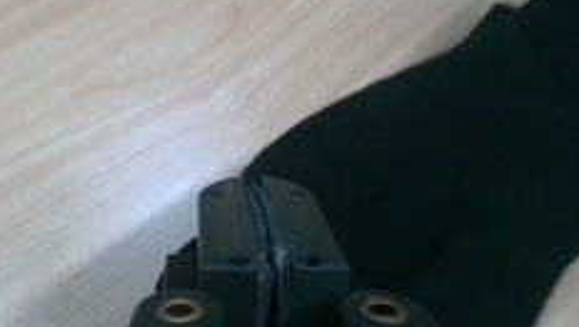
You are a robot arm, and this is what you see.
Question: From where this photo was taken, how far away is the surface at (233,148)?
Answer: about 22.4 centimeters

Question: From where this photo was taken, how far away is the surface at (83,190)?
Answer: about 19.2 centimeters

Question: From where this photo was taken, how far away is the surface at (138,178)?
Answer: about 20.3 centimeters

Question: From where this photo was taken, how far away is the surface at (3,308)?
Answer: about 16.0 centimeters

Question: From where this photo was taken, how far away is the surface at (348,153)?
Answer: about 20.9 centimeters

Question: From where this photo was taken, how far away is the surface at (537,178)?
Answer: about 22.9 centimeters

